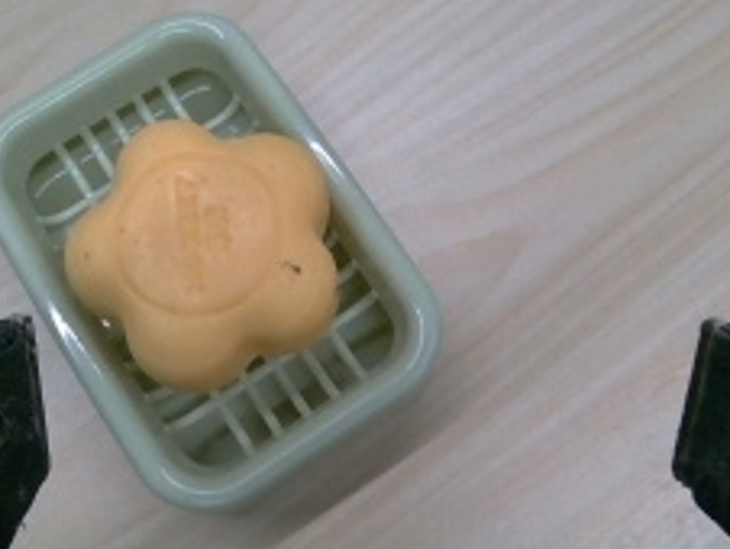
Quick check: width of the orange flower-shaped soap located at column 201, row 253 in cm? Number only. -> 6.6
How far does the camera sit from the green soap dish located at column 389, row 389 in cm? Number only. -> 16.9
I want to know how far the orange flower-shaped soap located at column 201, row 253 is from the camera. Measure in cm. Number only. -> 15.7
